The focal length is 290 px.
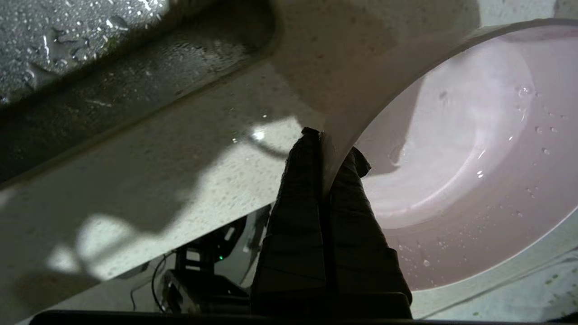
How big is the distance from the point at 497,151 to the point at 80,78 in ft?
1.333

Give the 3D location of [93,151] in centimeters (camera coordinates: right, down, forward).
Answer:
(-12.3, -0.9, 18.4)

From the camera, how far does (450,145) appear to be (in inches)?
6.59

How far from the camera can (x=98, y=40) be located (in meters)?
0.321

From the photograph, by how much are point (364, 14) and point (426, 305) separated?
42.5 cm

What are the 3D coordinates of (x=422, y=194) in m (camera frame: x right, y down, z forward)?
(0.084, 0.018, 0.184)

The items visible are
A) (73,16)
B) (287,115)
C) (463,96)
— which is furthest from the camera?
(73,16)

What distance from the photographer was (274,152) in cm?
22.3

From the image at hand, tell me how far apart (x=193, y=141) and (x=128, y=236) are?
100mm

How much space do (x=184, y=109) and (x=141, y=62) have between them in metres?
0.201

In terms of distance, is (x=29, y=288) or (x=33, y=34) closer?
(x=29, y=288)

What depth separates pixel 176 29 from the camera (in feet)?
1.071

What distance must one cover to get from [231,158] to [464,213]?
0.522ft

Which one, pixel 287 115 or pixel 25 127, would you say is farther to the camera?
pixel 25 127

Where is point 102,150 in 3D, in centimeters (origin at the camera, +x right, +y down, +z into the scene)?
(-11.8, -1.0, 18.5)

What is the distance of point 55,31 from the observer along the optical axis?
1.015 feet

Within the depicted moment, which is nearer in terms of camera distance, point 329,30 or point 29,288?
point 329,30

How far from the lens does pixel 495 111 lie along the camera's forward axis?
6.07 inches

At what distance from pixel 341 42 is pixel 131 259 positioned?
0.236 m

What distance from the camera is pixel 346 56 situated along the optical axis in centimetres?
19.5

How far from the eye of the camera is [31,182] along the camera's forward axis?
185mm

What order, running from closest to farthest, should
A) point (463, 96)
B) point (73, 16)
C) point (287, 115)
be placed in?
point (463, 96)
point (287, 115)
point (73, 16)

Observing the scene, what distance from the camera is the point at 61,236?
216mm
